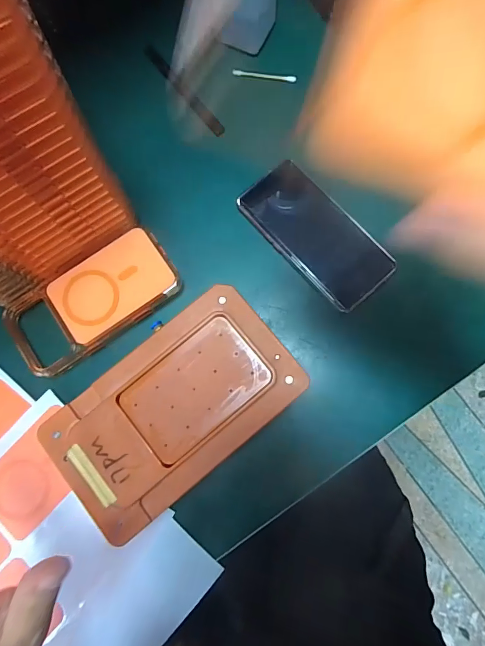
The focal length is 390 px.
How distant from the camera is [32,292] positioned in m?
0.381

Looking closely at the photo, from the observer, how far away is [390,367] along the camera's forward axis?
1.252 ft

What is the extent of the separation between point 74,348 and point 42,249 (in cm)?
9.4

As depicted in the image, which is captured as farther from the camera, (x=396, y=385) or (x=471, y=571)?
(x=471, y=571)

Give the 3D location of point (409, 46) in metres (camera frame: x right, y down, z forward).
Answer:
(0.054, -0.090, 0.125)

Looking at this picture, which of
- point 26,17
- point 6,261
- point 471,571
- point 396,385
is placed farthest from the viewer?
point 471,571

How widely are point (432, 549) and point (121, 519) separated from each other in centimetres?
107.3

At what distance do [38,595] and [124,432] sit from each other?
129 millimetres

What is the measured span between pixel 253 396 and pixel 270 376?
0.021 metres

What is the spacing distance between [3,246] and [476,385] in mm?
1186

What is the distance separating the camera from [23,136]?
23.8 centimetres

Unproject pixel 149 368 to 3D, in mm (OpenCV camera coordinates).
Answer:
(-75, 37, 313)

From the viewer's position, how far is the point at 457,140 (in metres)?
0.136

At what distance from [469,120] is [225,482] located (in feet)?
1.099

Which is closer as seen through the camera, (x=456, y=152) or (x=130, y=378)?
(x=456, y=152)

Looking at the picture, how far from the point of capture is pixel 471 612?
1.023 m

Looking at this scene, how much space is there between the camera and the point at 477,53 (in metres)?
0.126

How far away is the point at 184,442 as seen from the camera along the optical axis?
302mm

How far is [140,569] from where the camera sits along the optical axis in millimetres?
344

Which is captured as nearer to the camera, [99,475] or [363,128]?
[363,128]

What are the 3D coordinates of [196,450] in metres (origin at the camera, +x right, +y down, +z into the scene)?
(-0.036, 0.100, 0.302)

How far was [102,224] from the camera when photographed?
352 millimetres

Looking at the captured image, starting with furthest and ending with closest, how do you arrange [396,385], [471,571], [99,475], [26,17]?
1. [471,571]
2. [396,385]
3. [99,475]
4. [26,17]
